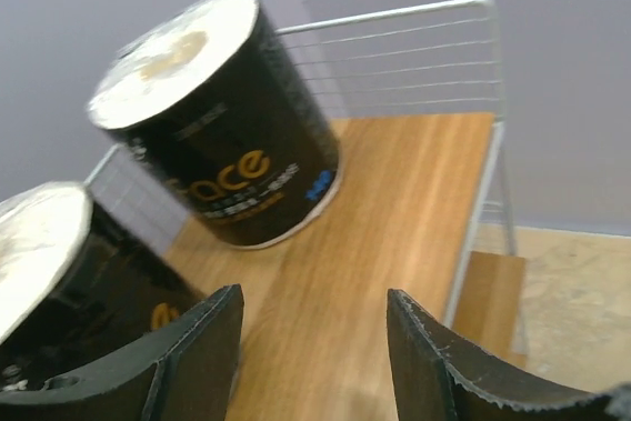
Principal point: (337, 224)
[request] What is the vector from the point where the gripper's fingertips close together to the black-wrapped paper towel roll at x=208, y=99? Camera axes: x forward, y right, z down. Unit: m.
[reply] 0.037, -0.047, -0.078
